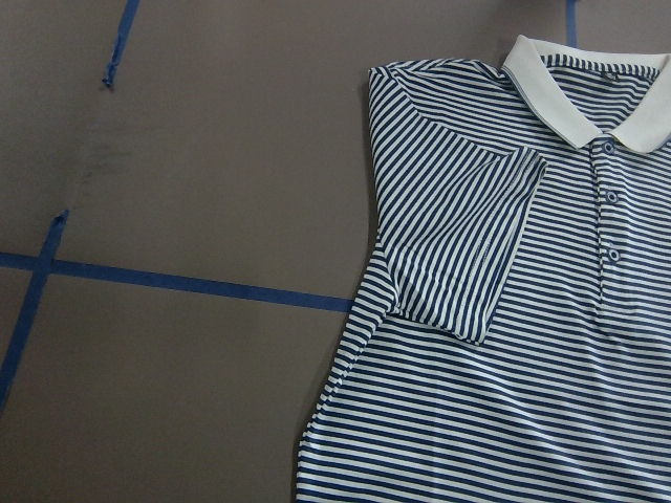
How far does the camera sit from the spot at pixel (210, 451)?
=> 30.3 cm.
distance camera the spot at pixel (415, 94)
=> 41.3 cm.
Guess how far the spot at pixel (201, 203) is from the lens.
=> 35.7 cm.
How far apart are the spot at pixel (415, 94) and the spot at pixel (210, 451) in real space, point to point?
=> 31.5 cm.
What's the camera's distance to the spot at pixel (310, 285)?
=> 34.8 cm.
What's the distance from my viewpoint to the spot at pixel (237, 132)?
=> 38.1 cm.
